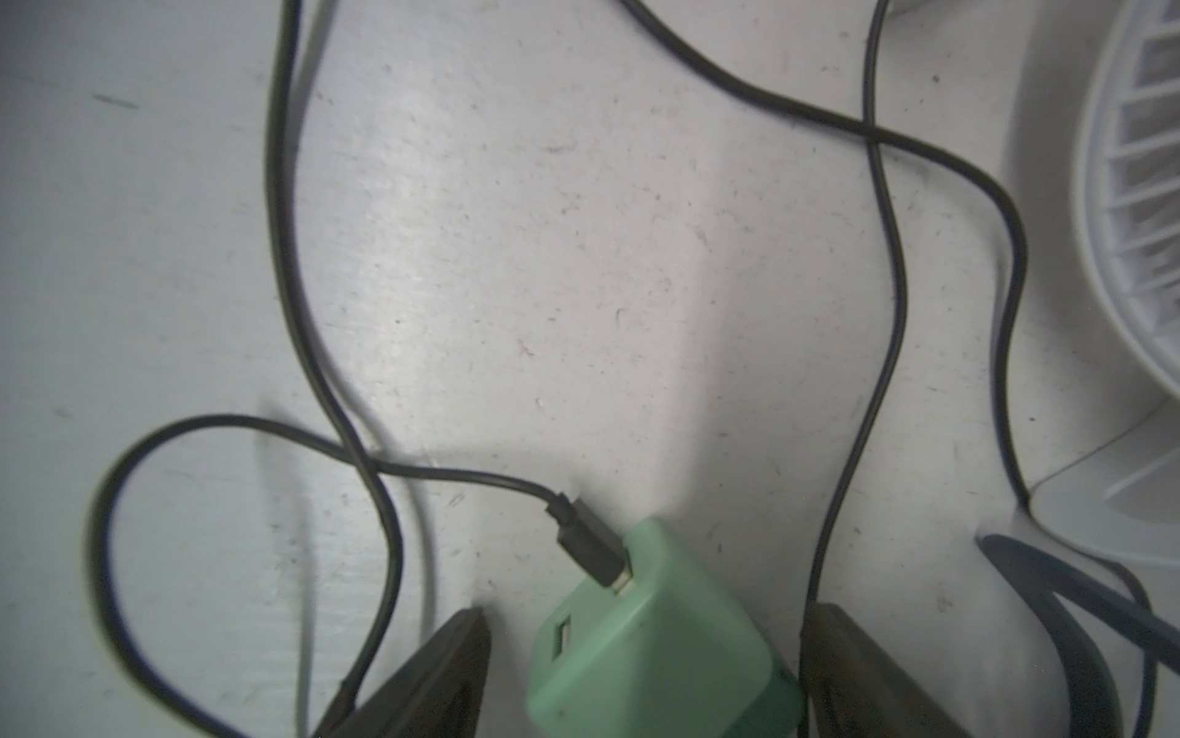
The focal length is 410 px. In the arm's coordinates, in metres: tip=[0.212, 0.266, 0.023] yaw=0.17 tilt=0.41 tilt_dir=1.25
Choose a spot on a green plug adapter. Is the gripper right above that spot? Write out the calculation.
Green plug adapter: at (659, 639)
Where the gripper would land: (634, 620)
Gap right in the picture ≈ -0.001 m
Gap up in the picture ≈ 0.008 m, ignoring height (the point only appears below the landing spot because of the viewpoint)
Picture right, in the arm's axes = (cos(yaw), sin(yaw)) = (cos(0.17), sin(0.17)) = (0.986, 0.169)
Picture up, in the arm's axes = (-sin(yaw), cos(yaw)) = (-0.169, 0.986)
Move = gap right * picture right + gap up * picture up = -0.001 * (0.986, 0.169) + 0.008 * (-0.169, 0.986) = (-0.002, 0.008) m
Target = tip + move = (0.212, 0.266) + (-0.002, 0.008) = (0.210, 0.274) m
Distance to move = sqrt((-0.002)^2 + 0.008^2) = 0.008 m
Lined up (within 0.02 m)? 0.008 < 0.02, so yes
